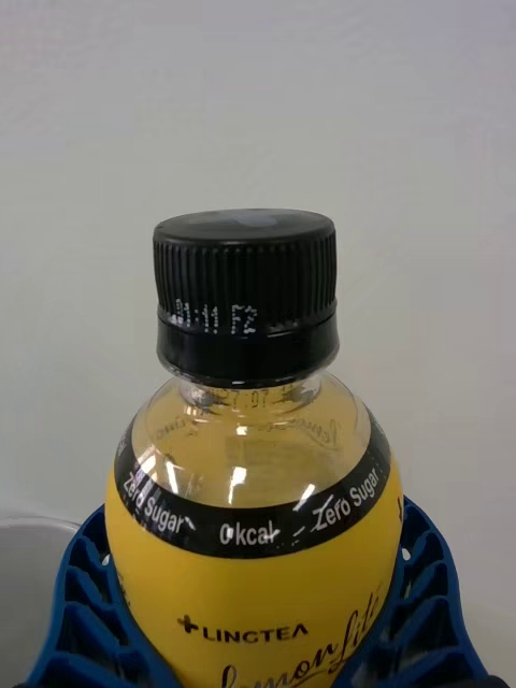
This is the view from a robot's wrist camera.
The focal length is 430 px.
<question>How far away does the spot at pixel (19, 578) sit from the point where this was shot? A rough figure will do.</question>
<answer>31 centimetres.</answer>
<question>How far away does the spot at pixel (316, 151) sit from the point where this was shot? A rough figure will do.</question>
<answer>18 centimetres.</answer>
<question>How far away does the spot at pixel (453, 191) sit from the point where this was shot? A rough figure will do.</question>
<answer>18 centimetres.</answer>
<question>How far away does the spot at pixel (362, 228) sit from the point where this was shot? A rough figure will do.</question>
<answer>19 centimetres.</answer>
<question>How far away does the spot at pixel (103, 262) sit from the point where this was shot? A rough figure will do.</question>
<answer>22 centimetres.</answer>
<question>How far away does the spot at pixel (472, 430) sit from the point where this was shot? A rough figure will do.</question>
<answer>22 centimetres.</answer>
